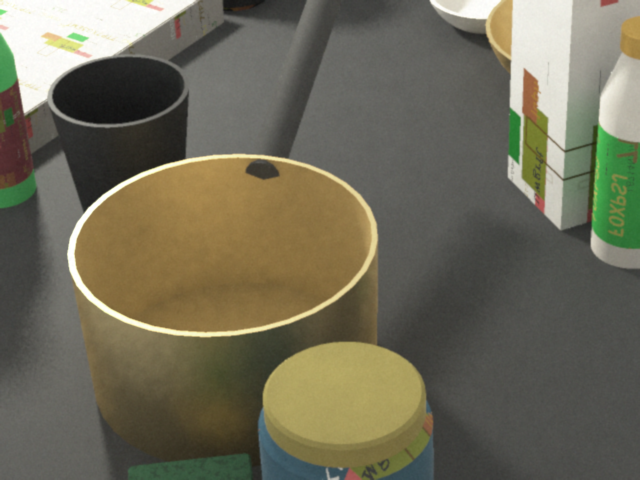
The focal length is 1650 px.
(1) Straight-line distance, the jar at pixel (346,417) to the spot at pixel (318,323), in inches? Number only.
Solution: 3.6
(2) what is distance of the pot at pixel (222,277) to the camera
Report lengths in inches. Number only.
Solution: 40.2
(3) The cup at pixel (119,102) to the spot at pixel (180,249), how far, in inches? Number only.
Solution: 5.2
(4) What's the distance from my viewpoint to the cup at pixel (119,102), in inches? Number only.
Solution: 42.5
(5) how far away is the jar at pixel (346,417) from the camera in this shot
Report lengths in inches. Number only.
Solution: 30.6
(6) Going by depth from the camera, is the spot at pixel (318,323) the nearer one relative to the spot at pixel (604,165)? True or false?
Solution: true
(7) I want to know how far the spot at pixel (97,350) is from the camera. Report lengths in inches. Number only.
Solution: 35.1
